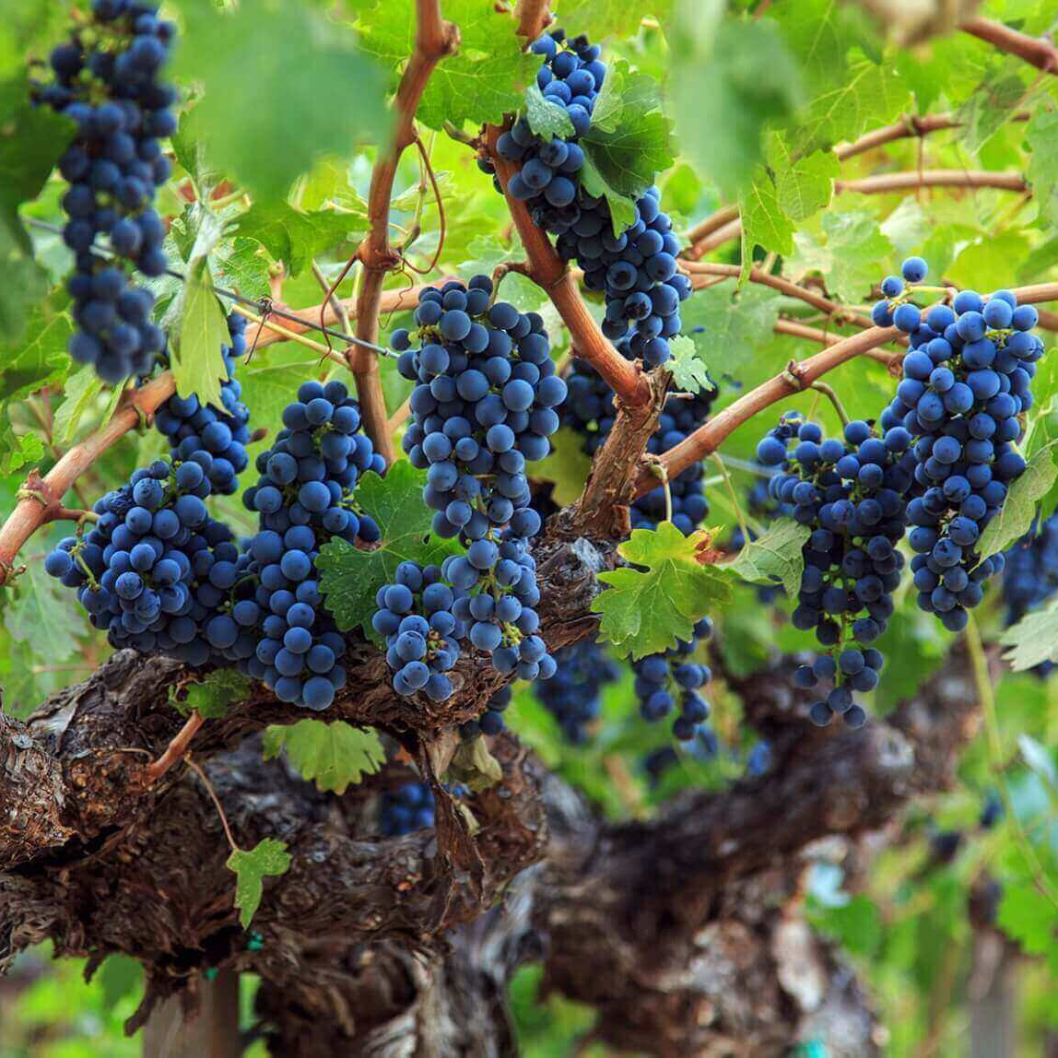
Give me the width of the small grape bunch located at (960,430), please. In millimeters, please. Somewhere near 65 mm.
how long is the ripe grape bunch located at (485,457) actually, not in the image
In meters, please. I make the ripe grape bunch located at (485,457) about 0.178 m.
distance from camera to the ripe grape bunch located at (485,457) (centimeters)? It's about 91.9 cm away.
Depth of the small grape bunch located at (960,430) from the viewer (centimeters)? About 96.2 cm.
